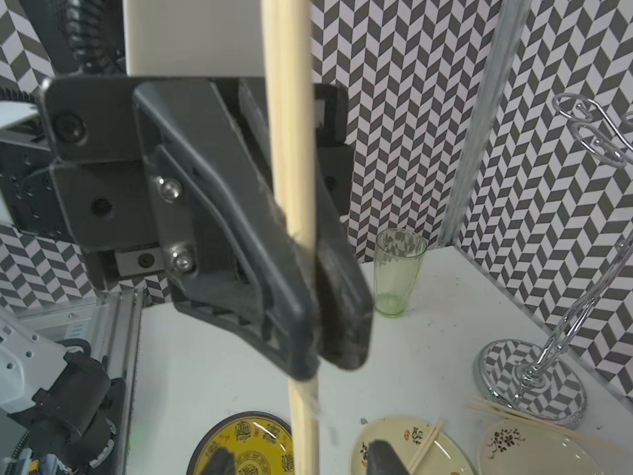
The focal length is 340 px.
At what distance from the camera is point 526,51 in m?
0.640

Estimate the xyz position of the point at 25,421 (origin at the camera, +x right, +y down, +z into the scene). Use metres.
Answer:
(-0.315, 0.185, 0.316)

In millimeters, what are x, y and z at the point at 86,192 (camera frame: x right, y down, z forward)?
(-68, -12, 94)

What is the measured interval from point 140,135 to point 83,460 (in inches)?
18.54

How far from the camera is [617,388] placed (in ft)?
1.791

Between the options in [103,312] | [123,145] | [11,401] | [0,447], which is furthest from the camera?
[103,312]

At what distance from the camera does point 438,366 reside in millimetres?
575

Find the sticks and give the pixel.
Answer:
[286,110]

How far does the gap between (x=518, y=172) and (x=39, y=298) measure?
0.928m

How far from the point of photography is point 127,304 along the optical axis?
61.9 centimetres

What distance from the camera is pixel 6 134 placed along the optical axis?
6.00 inches

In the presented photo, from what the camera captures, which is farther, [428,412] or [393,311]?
[393,311]

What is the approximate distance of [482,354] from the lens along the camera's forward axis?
1.916ft

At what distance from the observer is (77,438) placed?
1.132 feet

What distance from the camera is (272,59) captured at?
0.058 m

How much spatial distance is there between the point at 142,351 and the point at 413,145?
0.619 metres

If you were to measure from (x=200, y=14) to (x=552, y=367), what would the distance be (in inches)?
26.18

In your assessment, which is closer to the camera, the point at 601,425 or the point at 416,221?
the point at 601,425
